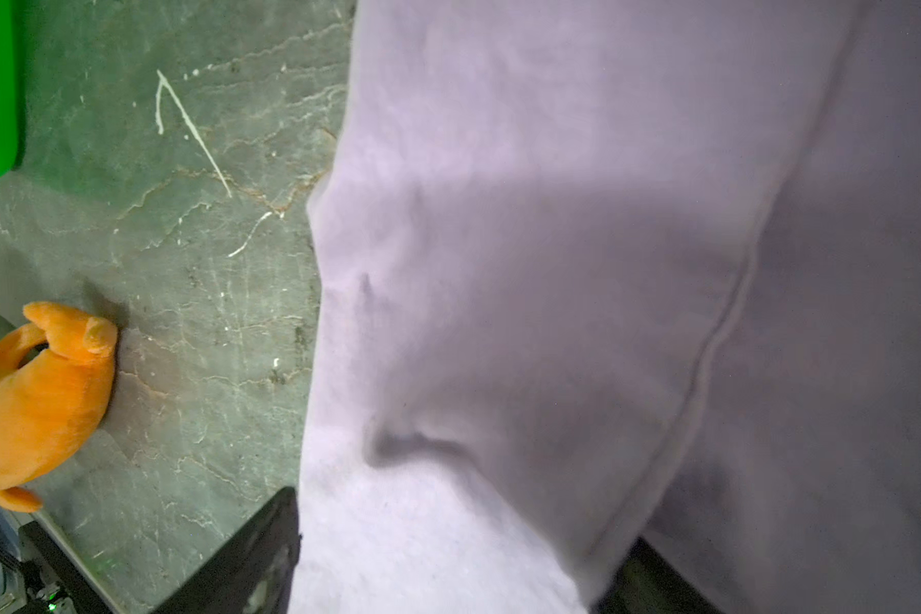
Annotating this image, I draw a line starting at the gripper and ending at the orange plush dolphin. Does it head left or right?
left

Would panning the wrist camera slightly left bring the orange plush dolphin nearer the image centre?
yes

